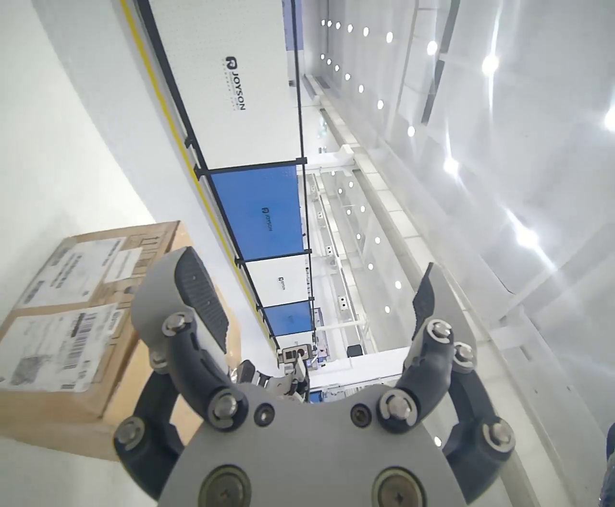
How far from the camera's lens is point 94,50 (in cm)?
109.9

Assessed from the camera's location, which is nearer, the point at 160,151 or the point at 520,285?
the point at 160,151

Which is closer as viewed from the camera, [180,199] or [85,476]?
[85,476]

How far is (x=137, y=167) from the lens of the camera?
1431 mm

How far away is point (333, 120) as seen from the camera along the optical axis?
293.99 inches

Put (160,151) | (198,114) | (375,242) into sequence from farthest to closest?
(375,242) > (198,114) > (160,151)

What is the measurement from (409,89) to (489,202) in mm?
3317

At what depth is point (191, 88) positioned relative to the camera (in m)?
1.854

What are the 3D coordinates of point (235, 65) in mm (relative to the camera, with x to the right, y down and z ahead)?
(-647, -1529, 1794)

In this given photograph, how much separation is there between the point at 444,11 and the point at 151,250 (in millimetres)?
6687

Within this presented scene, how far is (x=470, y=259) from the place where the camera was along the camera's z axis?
4.822 meters

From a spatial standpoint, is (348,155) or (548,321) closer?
(548,321)

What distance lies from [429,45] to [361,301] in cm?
649.0

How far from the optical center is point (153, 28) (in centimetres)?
153.4

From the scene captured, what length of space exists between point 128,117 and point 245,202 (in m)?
1.410

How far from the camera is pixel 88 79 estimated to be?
3.490 ft

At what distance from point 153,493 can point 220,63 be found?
244.7 cm

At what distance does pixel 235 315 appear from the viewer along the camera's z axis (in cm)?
314.4

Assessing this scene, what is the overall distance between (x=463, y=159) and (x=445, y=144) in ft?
1.912

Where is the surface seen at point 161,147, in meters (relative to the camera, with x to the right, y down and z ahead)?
(-1.193, -0.824, 1.730)

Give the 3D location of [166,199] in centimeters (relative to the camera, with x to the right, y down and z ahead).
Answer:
(-115.2, -42.1, 174.8)

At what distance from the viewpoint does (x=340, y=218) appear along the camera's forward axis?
7.955 m

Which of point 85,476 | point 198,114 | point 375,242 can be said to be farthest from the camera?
point 375,242
